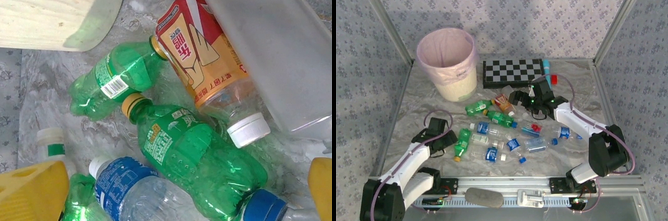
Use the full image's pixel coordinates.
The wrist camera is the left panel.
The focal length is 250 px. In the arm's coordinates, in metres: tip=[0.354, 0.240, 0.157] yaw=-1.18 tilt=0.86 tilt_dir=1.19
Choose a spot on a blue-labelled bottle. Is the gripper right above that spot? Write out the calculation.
Blue-labelled bottle: pixel (119, 191)
Going straight down, the gripper lands at: (296, 136)
Gap right in the picture ~ -0.154 m
Gap up in the picture ~ -0.058 m
Picture right, in the arm's axes = (cos(yaw), sin(yaw)) = (cos(-1.18), sin(-1.18)) = (0.381, -0.925)
Picture up, in the arm's axes = (-sin(yaw), cos(yaw)) = (0.925, 0.381)
Move = gap right * picture right + gap up * picture up = -0.154 * (0.381, -0.925) + (-0.058) * (0.925, 0.381) = (-0.112, 0.120) m
Target = tip + move = (0.354, 0.240) + (-0.112, 0.120) = (0.242, 0.360) m
Distance to move = sqrt((-0.112)**2 + 0.120**2) = 0.164 m
Lined up (within 0.02 m)? 0.164 >= 0.02, so no
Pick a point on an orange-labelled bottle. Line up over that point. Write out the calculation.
Orange-labelled bottle: pixel (204, 66)
Going straight down, the gripper lands at: (296, 136)
Gap right in the picture ~ -0.047 m
Gap up in the picture ~ 0.055 m
Picture right, in the arm's axes = (cos(yaw), sin(yaw)) = (cos(-1.18), sin(-1.18)) = (0.381, -0.925)
Picture up, in the arm's axes = (-sin(yaw), cos(yaw)) = (0.925, 0.381)
Move = gap right * picture right + gap up * picture up = -0.047 * (0.381, -0.925) + 0.055 * (0.925, 0.381) = (0.033, 0.064) m
Target = tip + move = (0.354, 0.240) + (0.033, 0.064) = (0.387, 0.304) m
Distance to move = sqrt(0.033**2 + 0.064**2) = 0.072 m
Lined up to begin with (within 0.02 m)? 0.072 >= 0.02, so no
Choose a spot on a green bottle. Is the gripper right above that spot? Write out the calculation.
Green bottle: pixel (110, 82)
Going straight down, the gripper lands at: (296, 136)
Gap right in the picture ~ -0.173 m
Gap up in the picture ~ 0.054 m
Picture right, in the arm's axes = (cos(yaw), sin(yaw)) = (cos(-1.18), sin(-1.18)) = (0.381, -0.925)
Picture up, in the arm's axes = (-sin(yaw), cos(yaw)) = (0.925, 0.381)
Move = gap right * picture right + gap up * picture up = -0.173 * (0.381, -0.925) + 0.054 * (0.925, 0.381) = (-0.016, 0.181) m
Target = tip + move = (0.354, 0.240) + (-0.016, 0.181) = (0.338, 0.421) m
Distance to move = sqrt((-0.016)**2 + 0.181**2) = 0.182 m
Lined up (within 0.02 m)? 0.182 >= 0.02, so no
